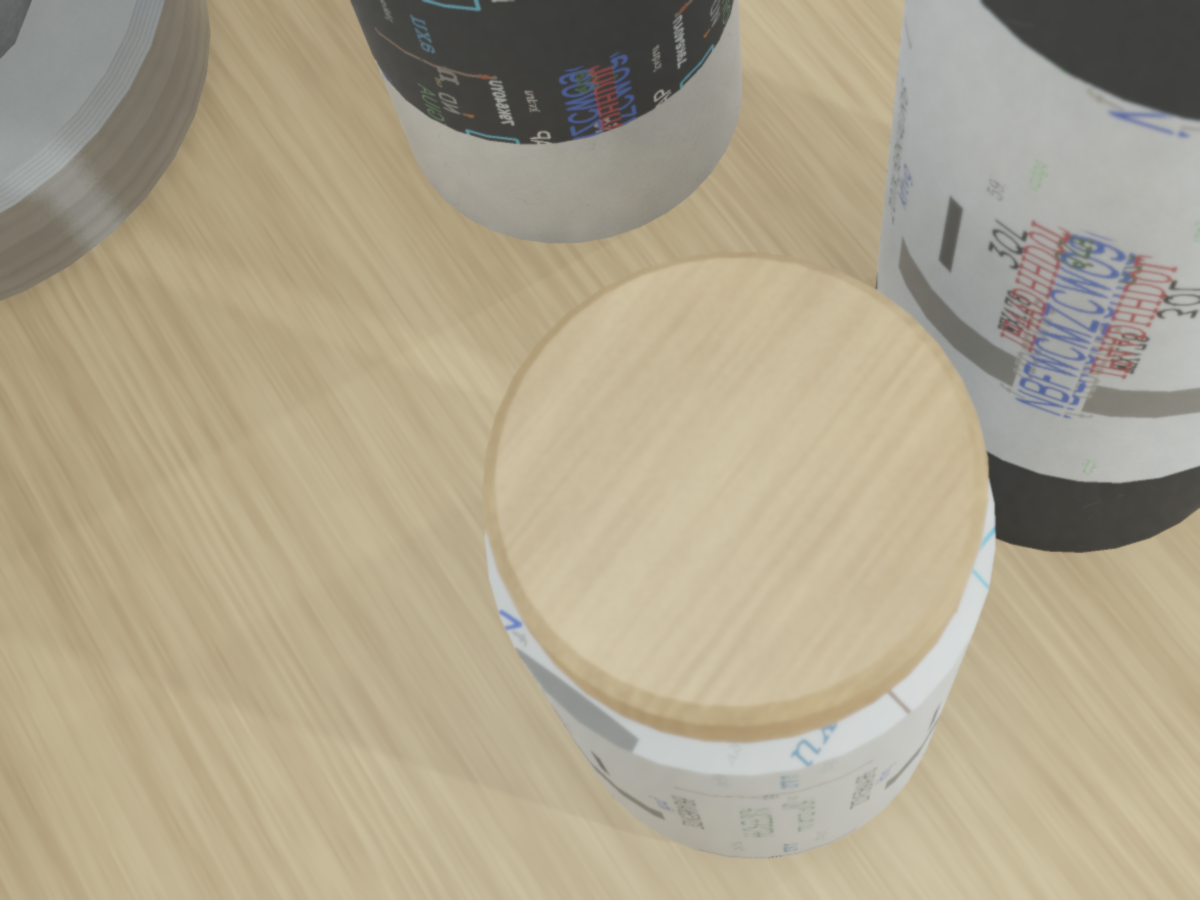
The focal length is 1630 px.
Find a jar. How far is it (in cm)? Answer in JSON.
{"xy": [741, 544], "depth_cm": 20.3}
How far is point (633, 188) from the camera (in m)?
0.334
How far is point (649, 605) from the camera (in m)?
0.201
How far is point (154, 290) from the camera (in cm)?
35.7
